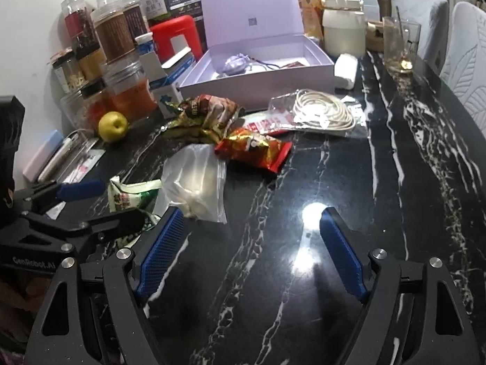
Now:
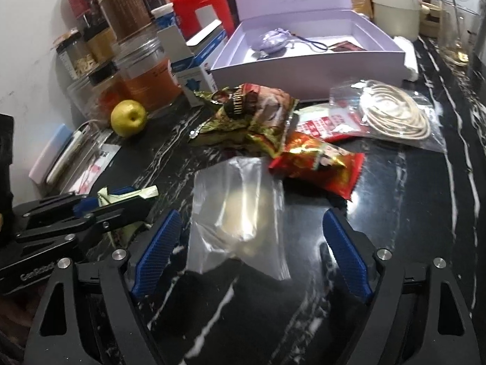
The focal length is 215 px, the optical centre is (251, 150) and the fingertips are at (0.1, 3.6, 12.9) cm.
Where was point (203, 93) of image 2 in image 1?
[172, 103]
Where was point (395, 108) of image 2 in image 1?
[323, 109]
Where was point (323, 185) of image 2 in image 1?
[257, 163]
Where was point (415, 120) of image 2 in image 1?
[340, 116]
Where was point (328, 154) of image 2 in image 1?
[257, 139]
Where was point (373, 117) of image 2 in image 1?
[302, 116]
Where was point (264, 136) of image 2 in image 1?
[212, 130]
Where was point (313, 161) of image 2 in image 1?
[246, 144]
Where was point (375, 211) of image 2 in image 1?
[299, 182]
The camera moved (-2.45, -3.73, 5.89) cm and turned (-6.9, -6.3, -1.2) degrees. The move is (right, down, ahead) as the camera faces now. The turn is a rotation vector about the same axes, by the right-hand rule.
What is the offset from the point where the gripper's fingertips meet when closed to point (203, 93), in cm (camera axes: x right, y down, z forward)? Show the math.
Match in image 1: (172, 103)
Lens distortion: too large to triangulate
Depth ≈ 19.2 cm
Right of the camera ≈ -4.5 cm
Down from the camera ≈ -5.3 cm
Offset = (right, down, depth) − fingertips = (-4.5, -5.3, 19.2) − (0.1, 3.6, 12.9) = (-4.6, -8.9, 6.3) cm
Between the fingers? no
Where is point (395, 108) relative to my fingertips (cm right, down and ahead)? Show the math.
Match in image 1: (323, 109)
Lens distortion: too large to triangulate
Depth ≈ 17.1 cm
Right of the camera ≈ 13.9 cm
Down from the camera ≈ -4.0 cm
Offset = (right, down, depth) − fingertips = (13.9, -4.0, 17.1) − (0.1, 3.6, 12.9) = (13.8, -7.6, 4.2) cm
Between the fingers? no
